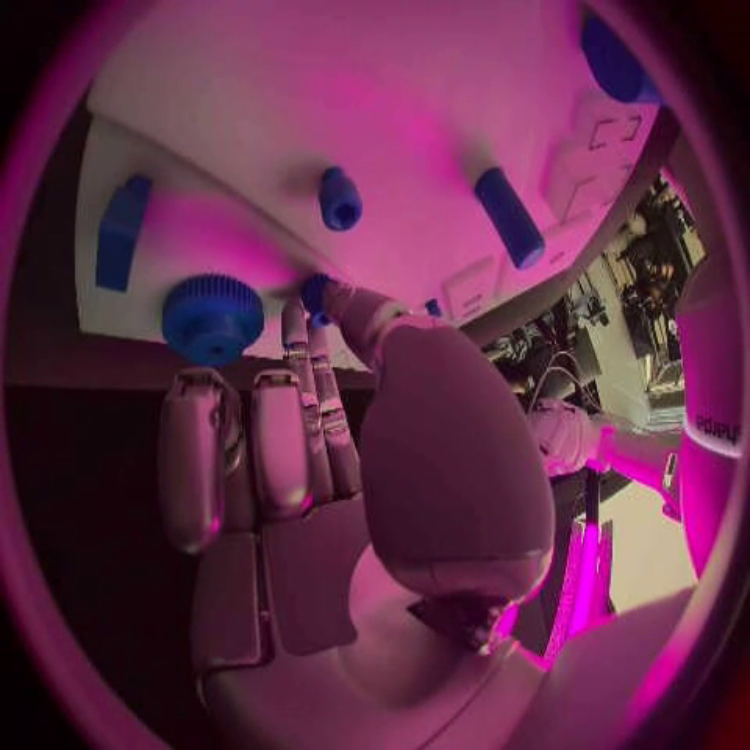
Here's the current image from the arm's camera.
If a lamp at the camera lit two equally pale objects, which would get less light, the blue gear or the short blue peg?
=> the blue gear
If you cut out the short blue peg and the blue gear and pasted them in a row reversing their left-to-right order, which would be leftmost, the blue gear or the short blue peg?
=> the short blue peg
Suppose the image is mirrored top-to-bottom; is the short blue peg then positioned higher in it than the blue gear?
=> no
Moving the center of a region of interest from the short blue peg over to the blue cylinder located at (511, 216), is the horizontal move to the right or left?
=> right
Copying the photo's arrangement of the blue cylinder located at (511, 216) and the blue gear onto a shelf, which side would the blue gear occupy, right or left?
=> left
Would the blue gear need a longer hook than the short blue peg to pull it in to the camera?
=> yes
